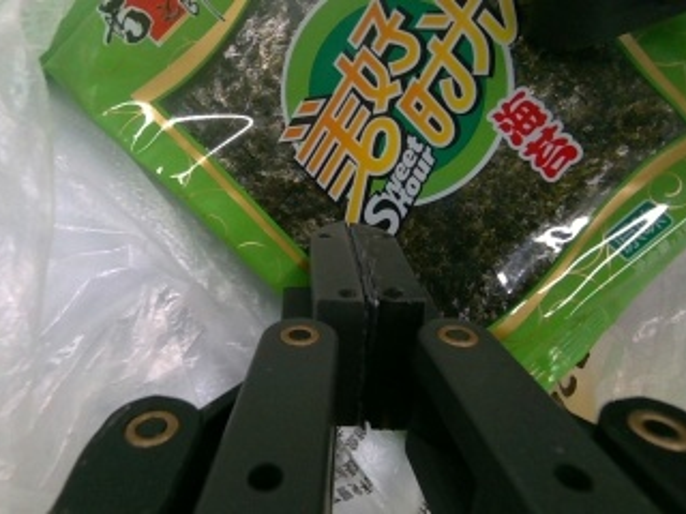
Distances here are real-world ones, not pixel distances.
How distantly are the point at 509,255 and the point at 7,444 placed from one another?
0.352 feet

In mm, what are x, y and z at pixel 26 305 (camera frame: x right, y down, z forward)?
(-61, 9, 84)

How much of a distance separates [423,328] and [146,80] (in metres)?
0.082

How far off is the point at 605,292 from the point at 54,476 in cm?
12.9

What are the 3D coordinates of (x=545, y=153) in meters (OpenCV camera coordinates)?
(0.047, -0.024, 0.113)

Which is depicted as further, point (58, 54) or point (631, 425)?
point (58, 54)

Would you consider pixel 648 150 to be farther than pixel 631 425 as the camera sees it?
Yes

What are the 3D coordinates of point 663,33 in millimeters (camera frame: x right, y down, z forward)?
(82, -58, 127)

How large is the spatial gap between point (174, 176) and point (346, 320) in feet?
0.182

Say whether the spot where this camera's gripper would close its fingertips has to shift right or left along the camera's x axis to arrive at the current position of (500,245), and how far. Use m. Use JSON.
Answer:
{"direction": "right", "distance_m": 0.035}

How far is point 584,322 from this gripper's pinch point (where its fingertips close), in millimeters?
57

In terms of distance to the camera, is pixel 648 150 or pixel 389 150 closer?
pixel 389 150

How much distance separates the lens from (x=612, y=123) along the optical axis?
0.410 feet

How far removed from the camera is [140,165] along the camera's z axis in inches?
4.02

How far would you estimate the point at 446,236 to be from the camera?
10.5cm

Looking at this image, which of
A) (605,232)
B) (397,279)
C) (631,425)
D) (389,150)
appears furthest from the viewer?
(605,232)

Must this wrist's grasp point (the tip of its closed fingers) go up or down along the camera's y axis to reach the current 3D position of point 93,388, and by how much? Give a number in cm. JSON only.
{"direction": "down", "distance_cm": 2.4}

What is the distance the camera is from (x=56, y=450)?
82mm

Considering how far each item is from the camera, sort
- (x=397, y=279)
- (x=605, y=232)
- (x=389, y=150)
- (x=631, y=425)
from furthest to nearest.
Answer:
(x=605, y=232)
(x=389, y=150)
(x=397, y=279)
(x=631, y=425)

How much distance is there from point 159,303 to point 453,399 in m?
0.068

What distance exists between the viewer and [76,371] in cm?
8.6

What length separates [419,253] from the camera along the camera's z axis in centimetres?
10.6

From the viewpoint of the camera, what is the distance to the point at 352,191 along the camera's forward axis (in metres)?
0.102

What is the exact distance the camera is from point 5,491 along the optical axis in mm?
76

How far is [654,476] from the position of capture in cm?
5.0

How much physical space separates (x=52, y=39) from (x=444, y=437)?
0.110 m

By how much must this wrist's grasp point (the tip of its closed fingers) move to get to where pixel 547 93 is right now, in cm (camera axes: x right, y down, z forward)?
(5.1, -4.3, 1.0)
